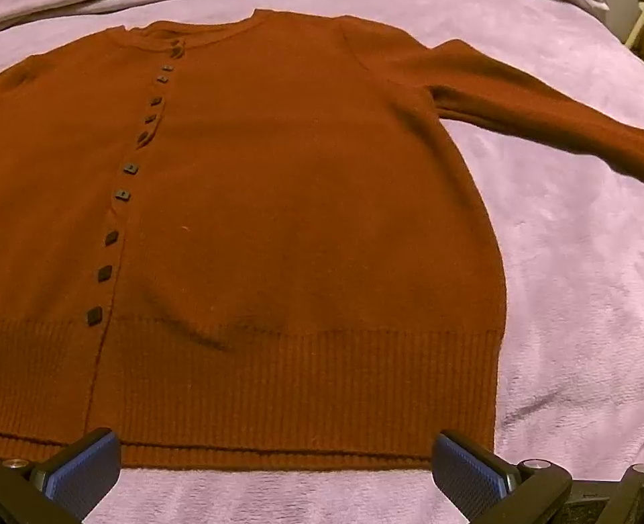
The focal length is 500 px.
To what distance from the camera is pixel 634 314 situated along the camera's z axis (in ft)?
0.959

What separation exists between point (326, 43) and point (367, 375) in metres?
0.381

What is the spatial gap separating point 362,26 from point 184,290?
387 millimetres

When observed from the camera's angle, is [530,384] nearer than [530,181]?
Yes

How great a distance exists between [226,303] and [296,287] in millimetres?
43

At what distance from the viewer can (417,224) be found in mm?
336

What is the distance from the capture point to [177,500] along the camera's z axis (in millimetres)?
231

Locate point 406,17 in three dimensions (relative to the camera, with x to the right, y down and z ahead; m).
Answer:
(0.112, -0.315, 0.583)

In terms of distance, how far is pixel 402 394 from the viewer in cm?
26.2

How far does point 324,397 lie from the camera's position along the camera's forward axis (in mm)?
261

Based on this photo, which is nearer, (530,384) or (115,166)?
(530,384)

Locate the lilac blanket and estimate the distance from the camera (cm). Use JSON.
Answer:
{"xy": [637, 333], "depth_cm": 28.2}

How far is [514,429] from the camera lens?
0.248 metres

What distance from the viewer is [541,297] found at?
302 millimetres

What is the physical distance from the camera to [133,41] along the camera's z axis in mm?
516

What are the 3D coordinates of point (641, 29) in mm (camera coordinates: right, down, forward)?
(1347, -1002, 1610)

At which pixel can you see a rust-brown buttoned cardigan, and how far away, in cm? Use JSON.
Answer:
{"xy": [241, 239], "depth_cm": 31.9}

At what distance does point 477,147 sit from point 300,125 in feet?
0.486

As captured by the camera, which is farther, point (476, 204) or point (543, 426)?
point (476, 204)
